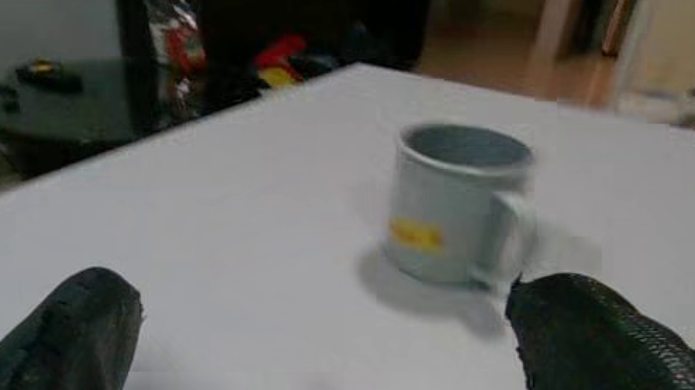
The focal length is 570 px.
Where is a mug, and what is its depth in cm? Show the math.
Position in the image: (460, 210)
Edges: (392, 198), (530, 212)
Span in the image = sqrt((530 - 392)**2 + (212 - 198)**2) = 139 px
Real span ~ 7.3 cm
Distance from the camera = focal length * real span / span in the image = 570 * 7.3 / 139 = 29.9 cm
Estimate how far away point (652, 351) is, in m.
0.069
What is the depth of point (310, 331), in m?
0.295
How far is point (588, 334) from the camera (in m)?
0.078
